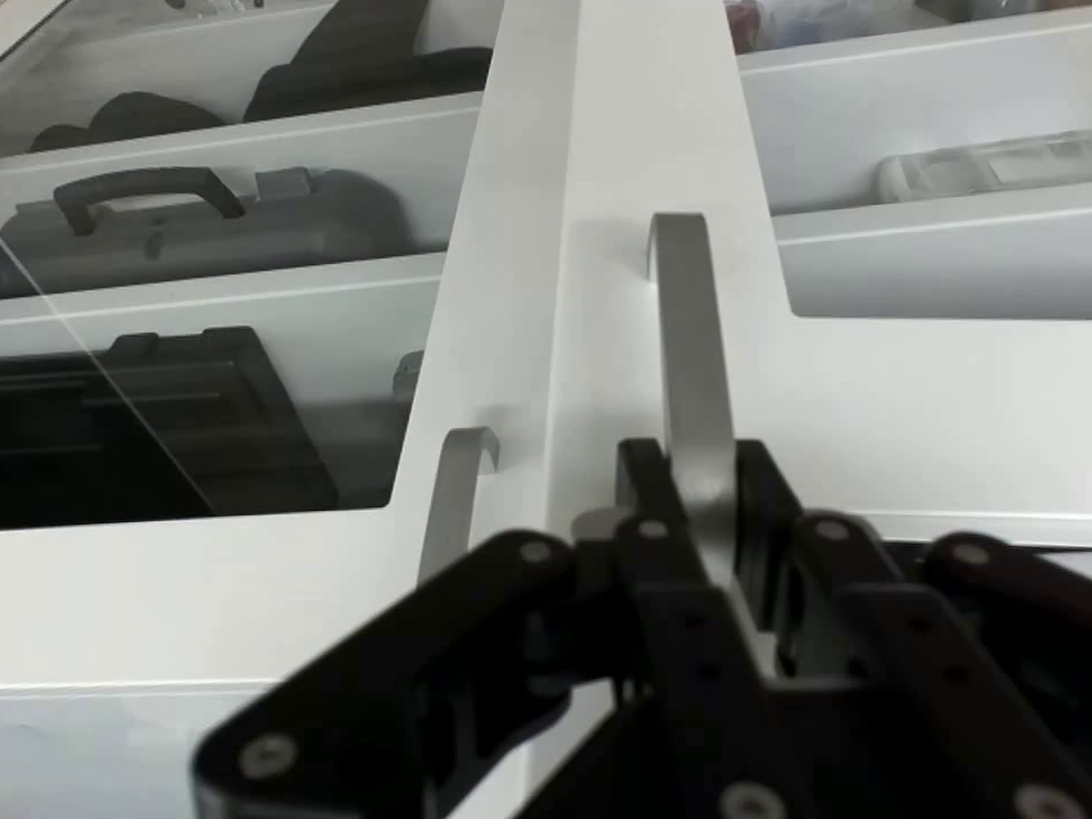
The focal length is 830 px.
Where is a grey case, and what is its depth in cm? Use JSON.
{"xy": [320, 217], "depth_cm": 62.4}
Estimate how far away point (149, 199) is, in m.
0.66
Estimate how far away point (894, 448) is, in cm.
18.9
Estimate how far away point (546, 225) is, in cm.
38.4
